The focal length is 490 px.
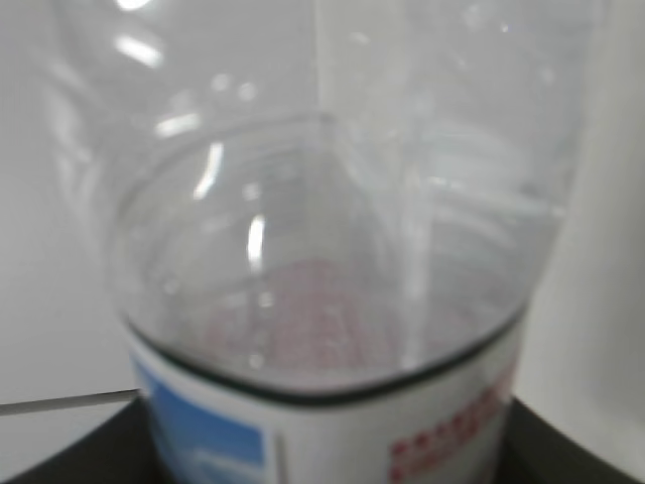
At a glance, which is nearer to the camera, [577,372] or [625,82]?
[625,82]

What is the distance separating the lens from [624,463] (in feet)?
0.65

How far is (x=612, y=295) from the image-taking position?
0.20 metres

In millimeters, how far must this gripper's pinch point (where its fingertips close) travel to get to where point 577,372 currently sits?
155

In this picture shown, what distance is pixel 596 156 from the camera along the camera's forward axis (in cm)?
19.5

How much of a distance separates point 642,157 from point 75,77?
0.28 metres

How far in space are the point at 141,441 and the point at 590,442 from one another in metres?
0.21

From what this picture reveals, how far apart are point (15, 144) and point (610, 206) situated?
30.6 centimetres

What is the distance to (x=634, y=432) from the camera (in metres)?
0.19

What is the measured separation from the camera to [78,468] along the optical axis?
0.07 m

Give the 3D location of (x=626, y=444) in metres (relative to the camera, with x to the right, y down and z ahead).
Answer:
(0.119, 0.085, 0.195)

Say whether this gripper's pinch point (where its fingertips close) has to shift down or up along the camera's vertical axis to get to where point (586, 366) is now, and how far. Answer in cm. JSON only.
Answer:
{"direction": "down", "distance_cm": 2.9}

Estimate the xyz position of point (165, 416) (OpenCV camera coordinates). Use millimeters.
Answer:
(-26, 31, 81)

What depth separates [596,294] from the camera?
205 mm

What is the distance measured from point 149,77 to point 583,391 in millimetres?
279

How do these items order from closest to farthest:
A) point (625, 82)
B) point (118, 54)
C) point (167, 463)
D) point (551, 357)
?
point (167, 463) < point (625, 82) < point (551, 357) < point (118, 54)

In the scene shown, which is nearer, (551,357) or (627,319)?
(627,319)

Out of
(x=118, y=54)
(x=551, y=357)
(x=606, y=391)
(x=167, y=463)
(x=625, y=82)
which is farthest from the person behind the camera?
(x=118, y=54)

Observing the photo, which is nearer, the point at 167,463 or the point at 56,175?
the point at 167,463

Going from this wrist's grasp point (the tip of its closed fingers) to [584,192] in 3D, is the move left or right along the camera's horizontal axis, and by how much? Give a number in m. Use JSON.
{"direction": "right", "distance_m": 0.105}

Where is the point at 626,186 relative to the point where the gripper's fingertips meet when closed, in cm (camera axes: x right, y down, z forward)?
(10.7, -4.6, 5.9)

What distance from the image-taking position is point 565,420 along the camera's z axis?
238 millimetres

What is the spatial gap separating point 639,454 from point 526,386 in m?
0.09

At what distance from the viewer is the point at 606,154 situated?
18.9cm

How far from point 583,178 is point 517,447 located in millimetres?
160

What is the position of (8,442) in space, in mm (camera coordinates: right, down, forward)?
(-217, 150, 345)

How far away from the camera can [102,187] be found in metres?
0.30
